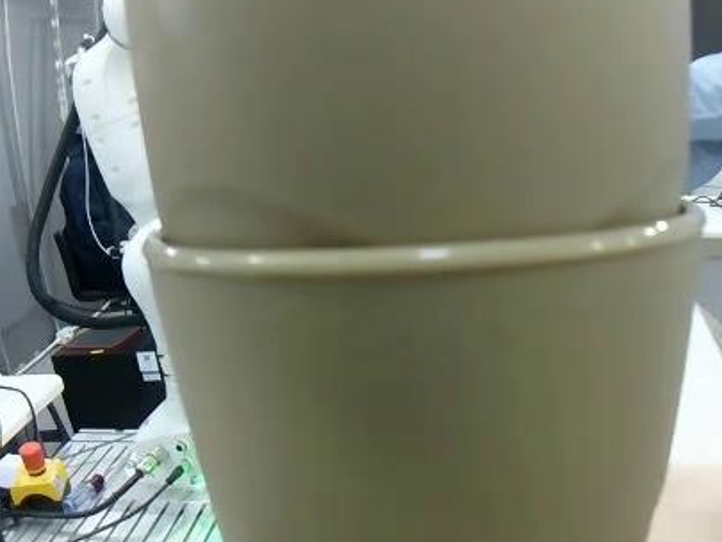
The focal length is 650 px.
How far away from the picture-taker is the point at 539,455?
0.204 feet

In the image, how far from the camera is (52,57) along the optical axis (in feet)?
14.90

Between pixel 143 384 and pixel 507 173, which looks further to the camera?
pixel 143 384

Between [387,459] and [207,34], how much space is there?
4.6cm

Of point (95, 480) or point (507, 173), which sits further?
point (95, 480)

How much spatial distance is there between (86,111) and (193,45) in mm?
832

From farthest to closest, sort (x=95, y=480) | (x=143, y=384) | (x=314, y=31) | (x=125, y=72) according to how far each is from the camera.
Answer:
(x=143, y=384), (x=95, y=480), (x=125, y=72), (x=314, y=31)

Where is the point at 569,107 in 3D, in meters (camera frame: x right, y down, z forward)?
(0.019, -0.015, 0.056)

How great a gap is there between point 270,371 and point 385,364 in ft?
0.04

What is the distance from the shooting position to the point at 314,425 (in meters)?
0.06

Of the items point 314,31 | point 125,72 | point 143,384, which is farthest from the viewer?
point 143,384

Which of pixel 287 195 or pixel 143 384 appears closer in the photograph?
pixel 287 195

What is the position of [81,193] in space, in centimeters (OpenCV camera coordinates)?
(-137.7, -40.7, 292.8)

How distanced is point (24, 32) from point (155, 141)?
199.41 inches

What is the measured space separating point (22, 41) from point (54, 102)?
0.63 meters

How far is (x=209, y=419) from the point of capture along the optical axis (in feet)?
0.24

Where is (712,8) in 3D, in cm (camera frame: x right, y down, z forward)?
(327.5, -261.4, 508.6)

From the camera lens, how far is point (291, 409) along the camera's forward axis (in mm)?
64

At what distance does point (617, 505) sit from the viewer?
0.07m

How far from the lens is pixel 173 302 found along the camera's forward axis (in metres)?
0.07

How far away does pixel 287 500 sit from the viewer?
6.8 cm

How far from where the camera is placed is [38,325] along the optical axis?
4302 mm

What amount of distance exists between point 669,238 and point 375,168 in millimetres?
32
